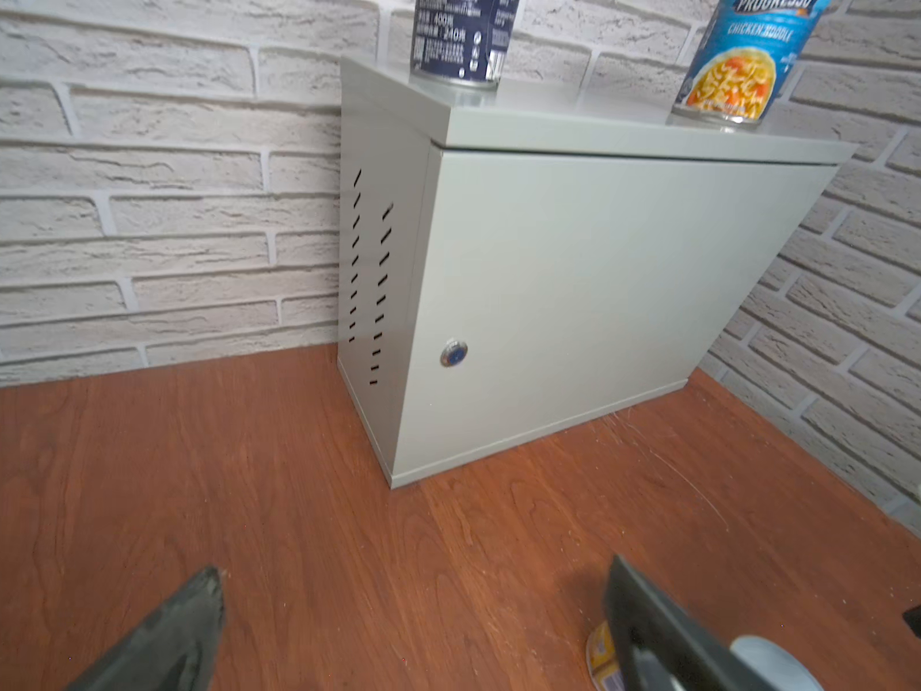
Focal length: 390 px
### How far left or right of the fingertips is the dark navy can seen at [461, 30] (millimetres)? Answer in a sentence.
With respect to the gripper tips, the lateral displacement of the dark navy can seen at [461, 30] is 36 mm to the right.

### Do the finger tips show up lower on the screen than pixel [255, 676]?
No.

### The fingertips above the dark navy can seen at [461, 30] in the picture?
No.

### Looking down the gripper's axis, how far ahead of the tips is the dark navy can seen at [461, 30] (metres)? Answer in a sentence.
In the gripper's forward direction, the gap from the tips to the dark navy can seen at [461, 30] measures 0.272 m.

